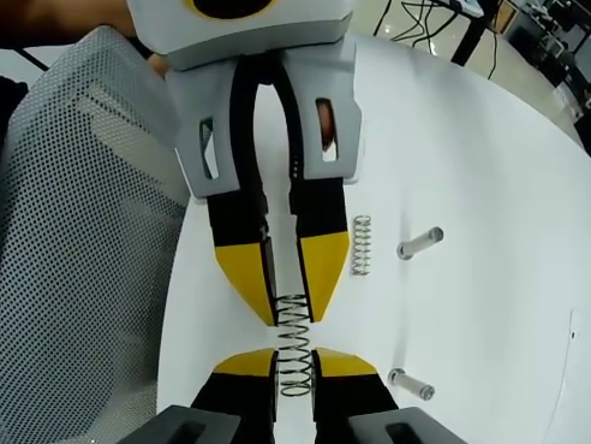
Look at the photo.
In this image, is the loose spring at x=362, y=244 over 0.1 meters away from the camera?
yes
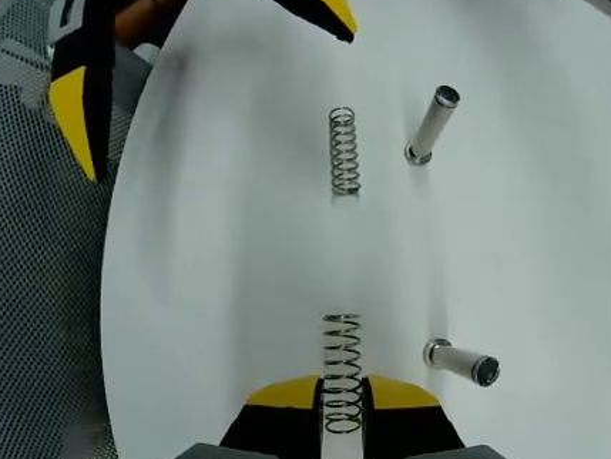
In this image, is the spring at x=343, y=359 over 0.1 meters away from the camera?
yes
